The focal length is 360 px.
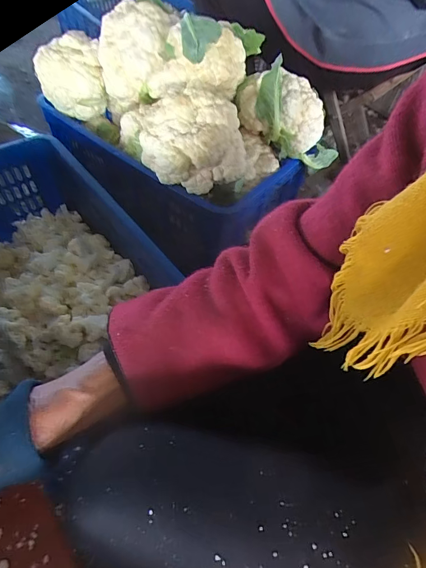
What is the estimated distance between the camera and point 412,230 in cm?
18.4

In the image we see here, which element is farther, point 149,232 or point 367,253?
point 149,232

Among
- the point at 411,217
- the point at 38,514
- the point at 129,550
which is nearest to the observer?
the point at 411,217

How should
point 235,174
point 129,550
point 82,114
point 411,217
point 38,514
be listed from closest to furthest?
point 411,217 < point 129,550 < point 38,514 < point 235,174 < point 82,114

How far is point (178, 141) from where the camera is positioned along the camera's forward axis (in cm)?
53.7

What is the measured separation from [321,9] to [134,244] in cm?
62.3

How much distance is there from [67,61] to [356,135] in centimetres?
97.3

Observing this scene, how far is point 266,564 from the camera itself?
19.7 cm

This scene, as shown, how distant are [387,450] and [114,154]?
601 mm

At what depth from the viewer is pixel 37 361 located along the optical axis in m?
0.510

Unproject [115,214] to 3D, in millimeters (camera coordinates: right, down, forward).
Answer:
(-151, -108, 565)

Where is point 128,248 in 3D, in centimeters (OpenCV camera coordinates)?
(-14.0, -5.8, 60.0)

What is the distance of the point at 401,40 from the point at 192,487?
3.084 feet

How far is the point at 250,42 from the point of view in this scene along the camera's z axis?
1.972 ft

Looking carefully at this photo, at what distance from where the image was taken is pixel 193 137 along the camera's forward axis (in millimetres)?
532

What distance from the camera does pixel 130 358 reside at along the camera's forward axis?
274 mm

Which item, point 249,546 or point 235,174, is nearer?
point 249,546

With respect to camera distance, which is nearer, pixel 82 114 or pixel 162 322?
pixel 162 322

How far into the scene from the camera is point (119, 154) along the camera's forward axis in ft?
2.128

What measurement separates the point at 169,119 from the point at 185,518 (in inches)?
20.37

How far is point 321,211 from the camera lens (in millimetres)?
265

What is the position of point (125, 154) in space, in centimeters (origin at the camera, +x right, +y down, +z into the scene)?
(-15.6, -23.1, 64.9)

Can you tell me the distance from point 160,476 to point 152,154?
1.583 ft
